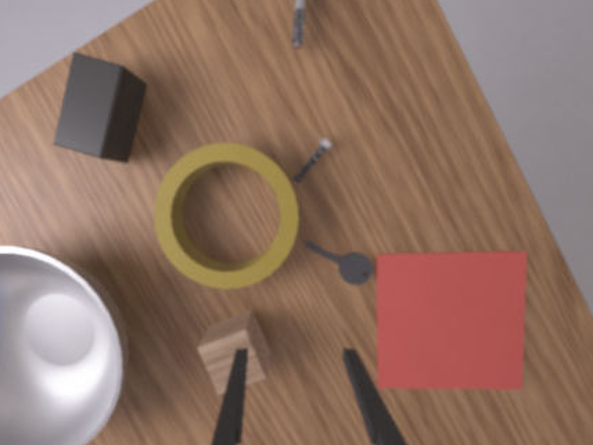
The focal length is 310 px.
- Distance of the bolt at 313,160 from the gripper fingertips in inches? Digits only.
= 5.7
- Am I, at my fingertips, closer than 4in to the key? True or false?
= False
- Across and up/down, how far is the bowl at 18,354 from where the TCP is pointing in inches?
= left by 8.3; down by 4.0
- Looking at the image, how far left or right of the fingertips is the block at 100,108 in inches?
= left by 4.6
